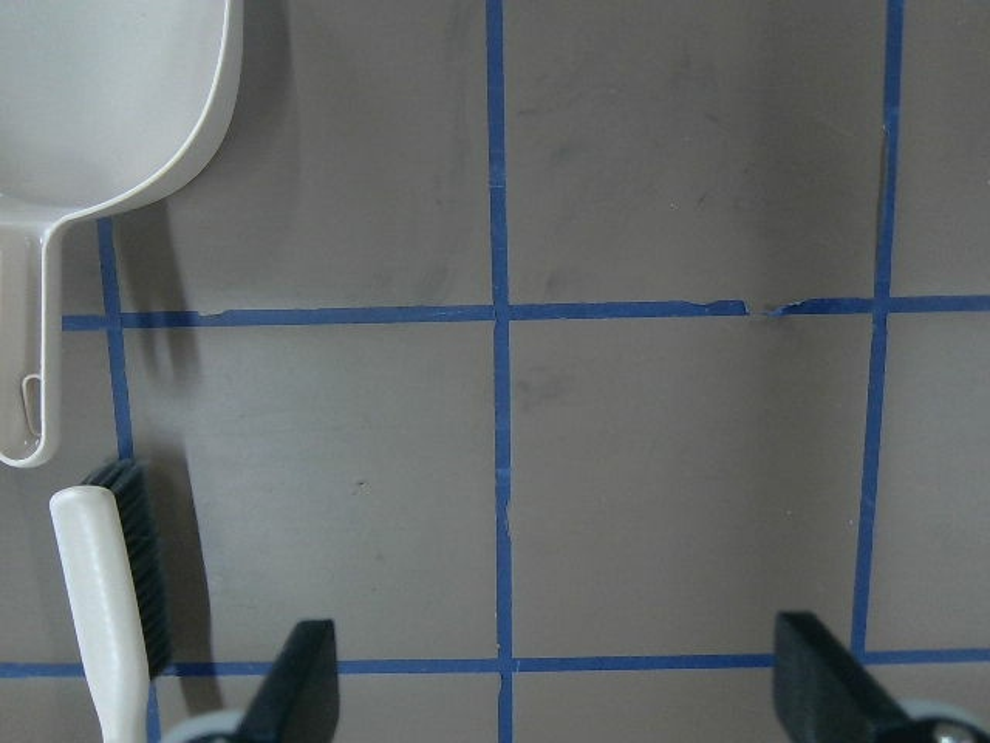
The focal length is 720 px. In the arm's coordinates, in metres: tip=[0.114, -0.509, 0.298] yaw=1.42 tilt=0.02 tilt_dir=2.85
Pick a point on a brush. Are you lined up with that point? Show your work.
Brush: at (101, 517)
Going straight down, the gripper lands at: (520, 422)
Gap right in the picture ≈ -0.247 m
Gap up in the picture ≈ -0.045 m
Picture right, in the arm's axes = (cos(yaw), sin(yaw)) = (cos(1.42), sin(1.42)) = (0.150, 0.989)
Picture up, in the arm's axes = (-sin(yaw), cos(yaw)) = (-0.989, 0.150)
Move = gap right × picture right + gap up × picture up = -0.247 × (0.150, 0.989) + (-0.045) × (-0.989, 0.150) = (0.007, -0.251) m
Goal = tip + move = (0.114, -0.509) + (0.007, -0.251) = (0.121, -0.760) m
Length of the move = √(0.007² + (-0.251)²) = 0.251 m
Lined up (within 0.02 m)? 0.251 ≥ 0.02, so no
